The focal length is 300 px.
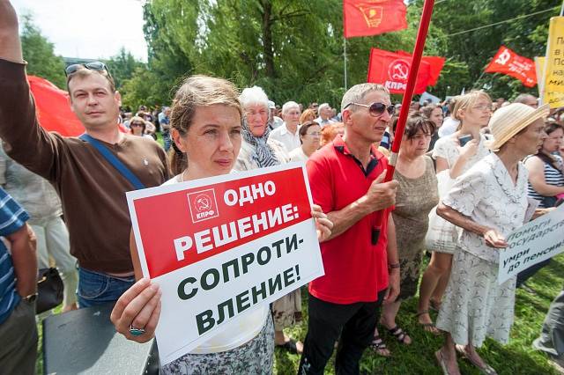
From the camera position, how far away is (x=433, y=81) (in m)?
9.21

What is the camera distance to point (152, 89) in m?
33.2

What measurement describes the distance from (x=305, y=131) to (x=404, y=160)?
1.46 metres

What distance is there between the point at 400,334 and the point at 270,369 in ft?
6.42

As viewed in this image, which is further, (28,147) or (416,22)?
(416,22)

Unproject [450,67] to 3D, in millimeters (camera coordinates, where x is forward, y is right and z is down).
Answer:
(30156, 16783, -11963)

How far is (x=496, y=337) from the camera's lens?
7.97 ft

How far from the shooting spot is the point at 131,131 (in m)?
7.35

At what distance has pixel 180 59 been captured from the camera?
30172 millimetres

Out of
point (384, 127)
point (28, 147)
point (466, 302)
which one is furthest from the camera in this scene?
point (466, 302)

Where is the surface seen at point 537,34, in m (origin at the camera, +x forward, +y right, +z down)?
(21.70, 18.26, -10.94)

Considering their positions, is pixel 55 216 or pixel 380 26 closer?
pixel 55 216

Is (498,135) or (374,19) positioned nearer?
(498,135)

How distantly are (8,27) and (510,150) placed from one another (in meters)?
2.85

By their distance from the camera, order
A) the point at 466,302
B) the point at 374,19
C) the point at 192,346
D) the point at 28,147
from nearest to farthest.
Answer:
the point at 192,346, the point at 28,147, the point at 466,302, the point at 374,19

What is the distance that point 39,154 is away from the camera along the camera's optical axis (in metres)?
1.54

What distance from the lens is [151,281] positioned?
0.95 m

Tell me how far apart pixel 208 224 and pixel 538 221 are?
238cm

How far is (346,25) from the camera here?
7578 millimetres

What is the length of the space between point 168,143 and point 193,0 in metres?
11.1

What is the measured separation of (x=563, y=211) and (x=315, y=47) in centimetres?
1611

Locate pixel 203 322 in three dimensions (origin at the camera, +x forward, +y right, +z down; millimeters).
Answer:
(1086, -282, 484)

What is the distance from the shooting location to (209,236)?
3.66 ft
